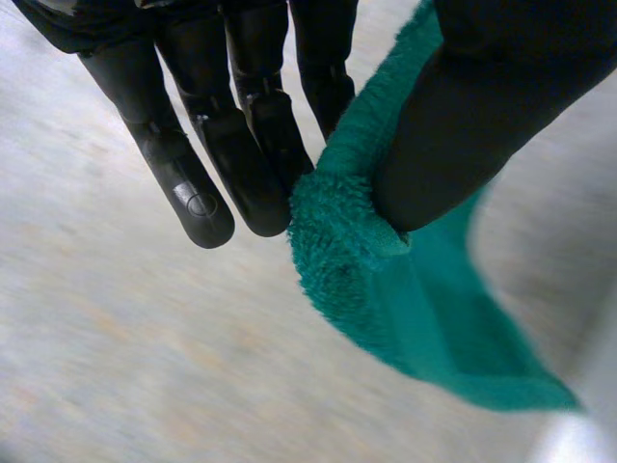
How far does the camera sit from pixel (x=157, y=307) (inches)? Just the number. 22.2
i need the depth for pixel (x=378, y=56)
(Unit: inches) Just the number. 25.5
Distance of pixel (x=536, y=290) from the lens (inches)? Just the number. 20.9
Distance of pixel (x=93, y=440) relative to pixel (x=221, y=282) (inches)? Just the number. 10.9
What distance is pixel (x=31, y=363) from the camera at (inches)? Just the number. 21.9
Work out how far pixel (x=157, y=307) is from pixel (x=31, y=363). (Unit: inches) Just the number. 8.0
What is the distance between the camera and pixel (x=526, y=333) (inches)? Just the number. 20.3
